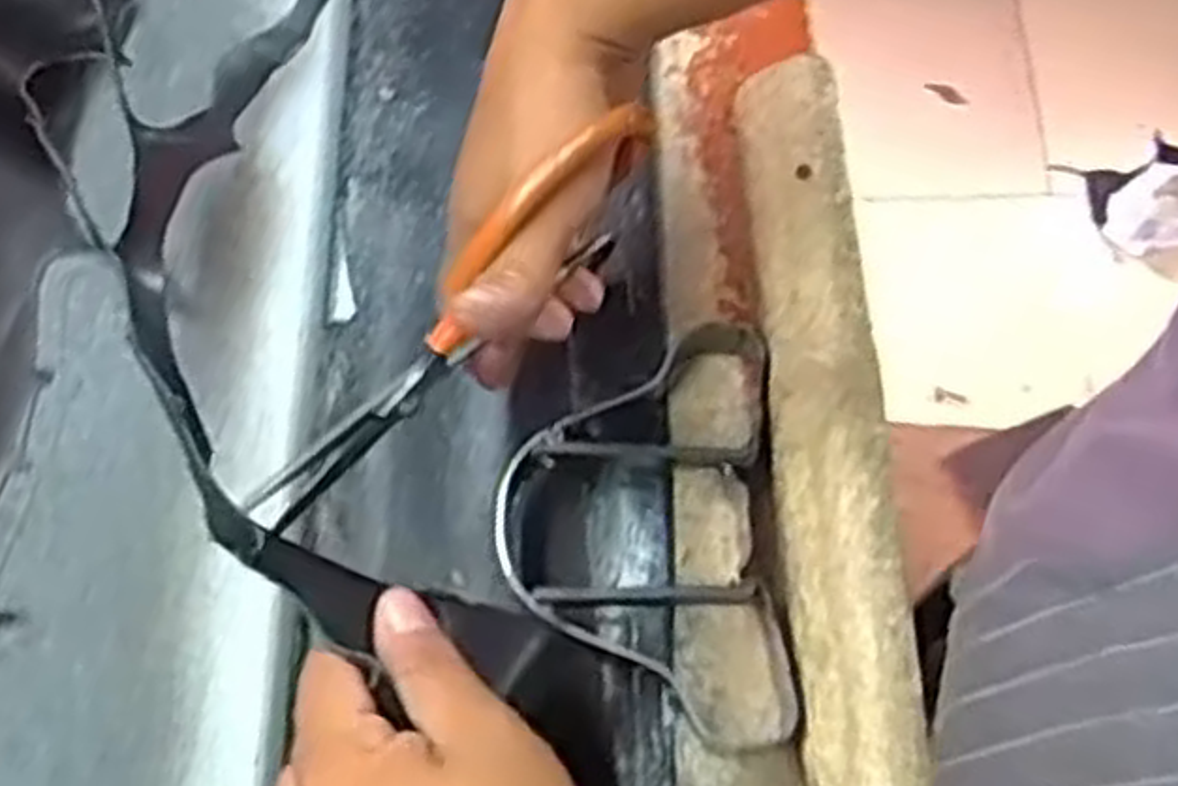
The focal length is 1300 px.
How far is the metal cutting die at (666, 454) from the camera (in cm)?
48.9
